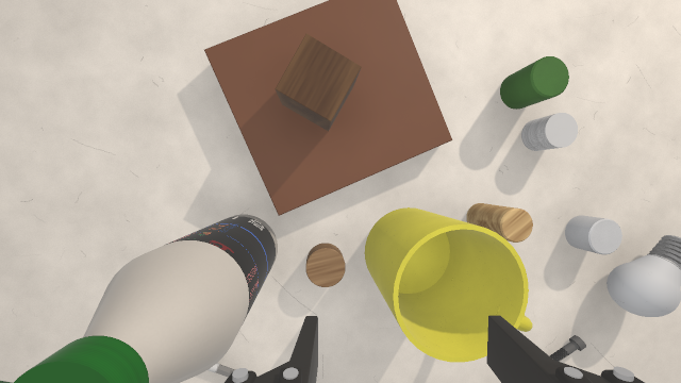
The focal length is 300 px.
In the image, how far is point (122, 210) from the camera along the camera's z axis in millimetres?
265

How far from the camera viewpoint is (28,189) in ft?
0.847

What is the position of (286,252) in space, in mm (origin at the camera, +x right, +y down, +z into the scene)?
(-49, 56, 277)

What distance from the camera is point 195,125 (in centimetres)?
26.7

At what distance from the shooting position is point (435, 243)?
28.4 cm

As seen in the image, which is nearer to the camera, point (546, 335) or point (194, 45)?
point (194, 45)

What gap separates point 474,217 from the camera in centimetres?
27.4

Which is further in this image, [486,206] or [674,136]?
[674,136]

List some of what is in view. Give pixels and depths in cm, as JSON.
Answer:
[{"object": "mug", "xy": [446, 281], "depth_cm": 27.4}, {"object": "box", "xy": [368, 118], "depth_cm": 25.4}, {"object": "cube", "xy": [317, 82], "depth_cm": 20.7}, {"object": "bottle", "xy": [169, 309], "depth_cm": 11.2}, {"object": "cylinder", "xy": [325, 265], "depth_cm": 25.8}]

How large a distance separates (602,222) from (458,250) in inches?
5.22

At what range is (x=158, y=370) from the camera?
0.101m

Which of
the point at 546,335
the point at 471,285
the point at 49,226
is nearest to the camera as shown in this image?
the point at 471,285

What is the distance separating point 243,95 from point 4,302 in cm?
27.3

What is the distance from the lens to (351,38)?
0.251 m

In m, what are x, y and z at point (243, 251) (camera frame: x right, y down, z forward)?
(-0.057, 0.035, 0.177)

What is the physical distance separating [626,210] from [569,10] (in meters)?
0.204

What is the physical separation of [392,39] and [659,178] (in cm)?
30.3

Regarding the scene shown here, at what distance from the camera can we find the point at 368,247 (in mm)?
266
